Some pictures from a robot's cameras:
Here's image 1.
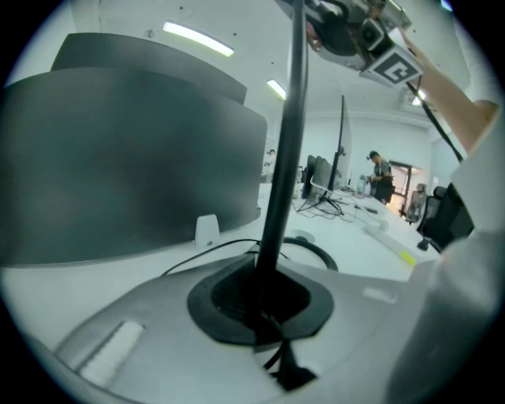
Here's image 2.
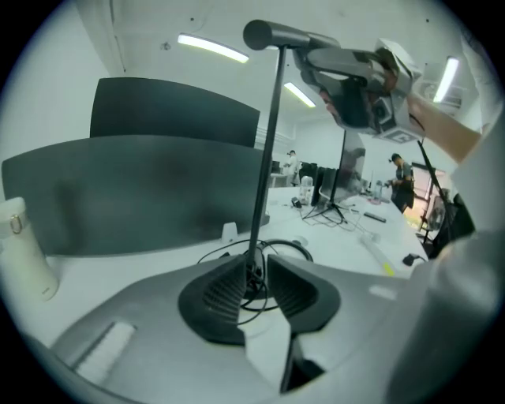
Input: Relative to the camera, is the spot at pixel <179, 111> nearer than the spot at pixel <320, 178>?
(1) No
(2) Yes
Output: 2
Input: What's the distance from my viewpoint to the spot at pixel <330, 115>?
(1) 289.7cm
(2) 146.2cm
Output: 1
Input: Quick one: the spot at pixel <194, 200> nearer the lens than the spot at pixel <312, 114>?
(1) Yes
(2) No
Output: 1
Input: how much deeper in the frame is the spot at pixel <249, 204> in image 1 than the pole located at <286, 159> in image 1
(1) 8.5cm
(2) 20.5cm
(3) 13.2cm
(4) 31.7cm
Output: 2
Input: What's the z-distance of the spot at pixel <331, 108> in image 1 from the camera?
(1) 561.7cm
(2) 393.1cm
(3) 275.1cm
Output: 3
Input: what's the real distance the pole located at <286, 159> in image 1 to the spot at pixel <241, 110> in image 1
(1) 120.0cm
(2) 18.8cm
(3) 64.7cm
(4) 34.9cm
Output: 2
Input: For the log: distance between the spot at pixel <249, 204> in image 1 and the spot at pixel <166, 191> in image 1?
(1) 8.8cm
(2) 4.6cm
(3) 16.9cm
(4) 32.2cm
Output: 3
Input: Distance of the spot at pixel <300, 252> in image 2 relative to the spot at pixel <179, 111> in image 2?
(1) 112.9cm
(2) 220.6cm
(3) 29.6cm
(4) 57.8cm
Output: 4
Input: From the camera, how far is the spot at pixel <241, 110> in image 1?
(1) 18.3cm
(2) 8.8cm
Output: 1
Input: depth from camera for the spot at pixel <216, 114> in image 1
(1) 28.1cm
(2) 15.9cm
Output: 2
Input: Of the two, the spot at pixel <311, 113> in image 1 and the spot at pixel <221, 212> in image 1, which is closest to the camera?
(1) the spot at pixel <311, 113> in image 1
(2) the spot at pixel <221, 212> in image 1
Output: 2
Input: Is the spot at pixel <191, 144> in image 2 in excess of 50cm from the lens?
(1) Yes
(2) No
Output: 2
